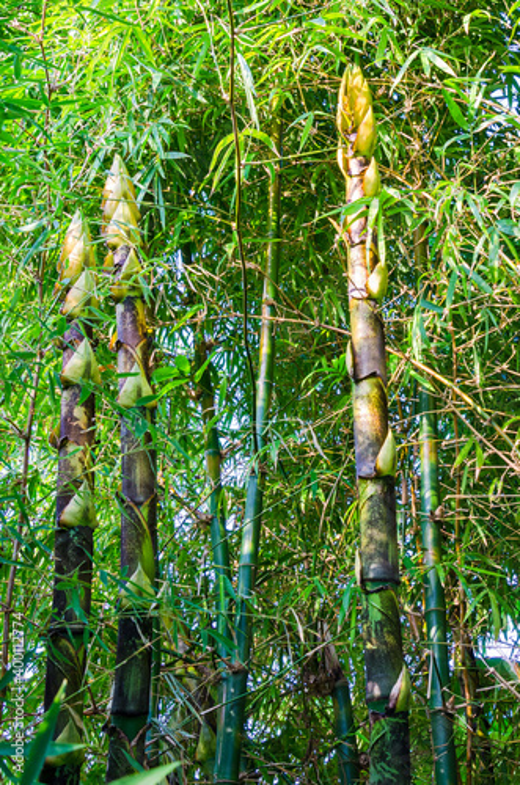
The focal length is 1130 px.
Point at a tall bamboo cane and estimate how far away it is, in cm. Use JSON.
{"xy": [135, 481], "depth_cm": 324.4}
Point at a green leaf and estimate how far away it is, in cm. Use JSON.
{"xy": [249, 87], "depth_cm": 365.6}
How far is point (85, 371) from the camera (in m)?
3.320
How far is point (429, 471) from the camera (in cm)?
414.5
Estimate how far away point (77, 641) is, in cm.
312.5
